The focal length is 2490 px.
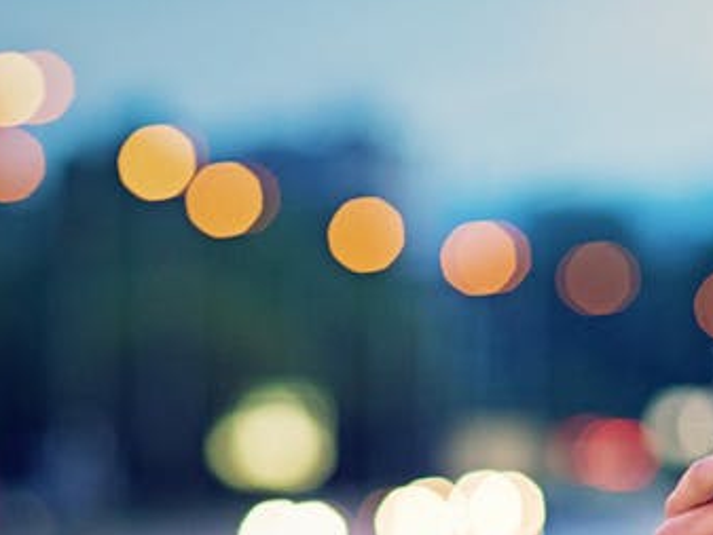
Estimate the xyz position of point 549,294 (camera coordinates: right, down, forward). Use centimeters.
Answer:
(400, 57, 5180)

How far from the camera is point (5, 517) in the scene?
2353 inches

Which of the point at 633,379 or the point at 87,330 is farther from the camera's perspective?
the point at 87,330

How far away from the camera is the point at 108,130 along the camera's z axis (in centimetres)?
7427

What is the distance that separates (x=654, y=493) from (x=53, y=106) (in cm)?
3690

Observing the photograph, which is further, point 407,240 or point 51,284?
point 51,284

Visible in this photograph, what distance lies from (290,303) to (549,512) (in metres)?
15.5

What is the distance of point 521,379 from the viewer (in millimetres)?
58500

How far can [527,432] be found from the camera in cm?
6088

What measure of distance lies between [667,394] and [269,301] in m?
45.8

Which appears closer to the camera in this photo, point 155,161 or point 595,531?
point 155,161

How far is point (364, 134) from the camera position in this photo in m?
64.8

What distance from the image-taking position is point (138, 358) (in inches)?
2824

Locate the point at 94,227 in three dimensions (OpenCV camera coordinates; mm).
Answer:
(-7635, -1175, 74114)

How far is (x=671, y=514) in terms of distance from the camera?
2.31 metres

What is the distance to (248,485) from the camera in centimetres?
7397

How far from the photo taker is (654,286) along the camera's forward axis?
113 ft

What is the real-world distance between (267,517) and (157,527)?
58.4 feet

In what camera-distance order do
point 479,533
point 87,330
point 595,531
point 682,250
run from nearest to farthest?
point 682,250, point 479,533, point 595,531, point 87,330

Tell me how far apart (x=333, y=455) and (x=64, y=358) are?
8974 mm

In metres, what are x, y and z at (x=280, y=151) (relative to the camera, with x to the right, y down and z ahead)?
(-2.10, -3.24, 69.95)

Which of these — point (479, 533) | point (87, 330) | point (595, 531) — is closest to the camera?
point (479, 533)

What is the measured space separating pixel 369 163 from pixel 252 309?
31.3ft
